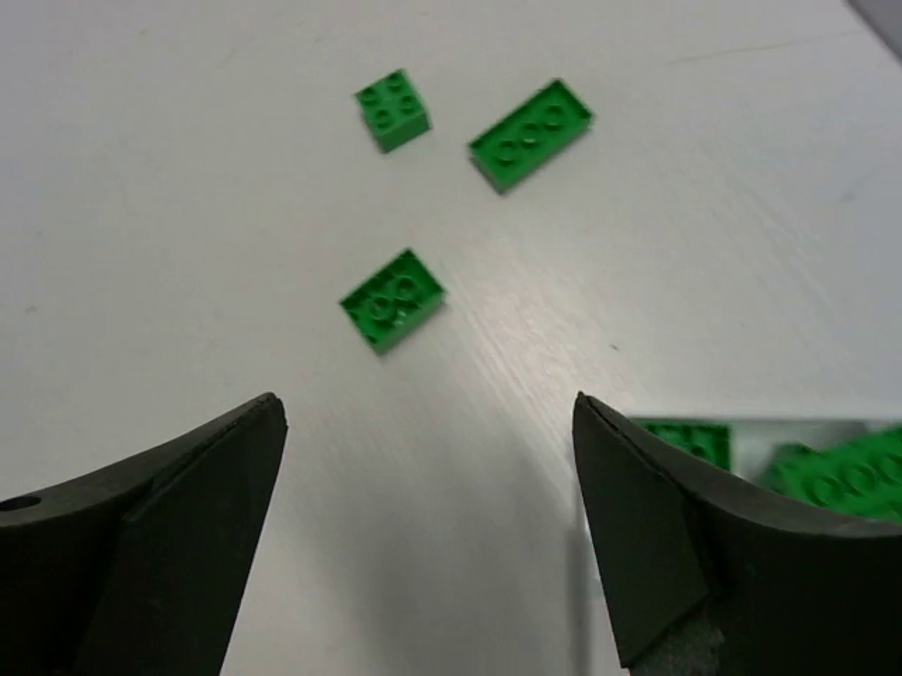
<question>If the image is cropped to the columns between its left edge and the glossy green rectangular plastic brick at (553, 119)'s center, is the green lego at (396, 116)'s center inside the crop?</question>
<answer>yes</answer>
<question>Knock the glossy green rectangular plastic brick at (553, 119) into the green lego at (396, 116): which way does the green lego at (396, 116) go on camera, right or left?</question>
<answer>left</answer>
